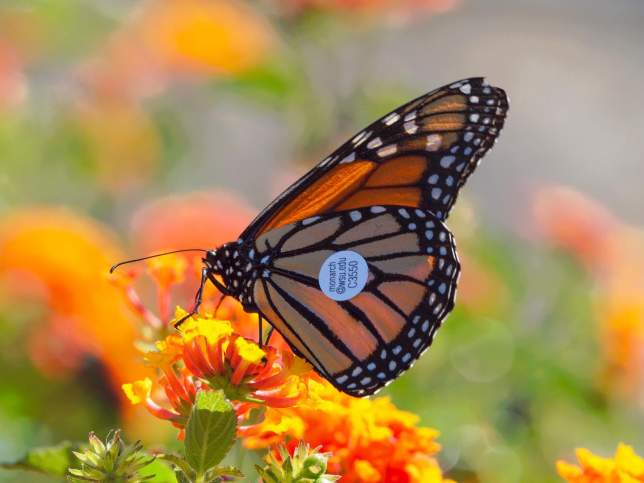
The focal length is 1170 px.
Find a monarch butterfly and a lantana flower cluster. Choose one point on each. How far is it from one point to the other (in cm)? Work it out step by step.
Monarch butterfly: pixel (367, 239), depth: about 21.5 cm
Lantana flower cluster: pixel (219, 370), depth: about 17.3 cm
Gap across the image: about 3.0 cm
Depth gap = 21.5 - 17.3 = 4.2 cm
Distance = sqrt(gap across the image^2 + depth gap^2) = sqrt(3.0^2 + 4.2^2) = 5.2 cm
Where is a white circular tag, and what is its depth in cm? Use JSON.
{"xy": [343, 275], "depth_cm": 21.3}
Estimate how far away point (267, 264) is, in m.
0.212
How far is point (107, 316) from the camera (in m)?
0.258
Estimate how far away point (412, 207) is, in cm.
21.2
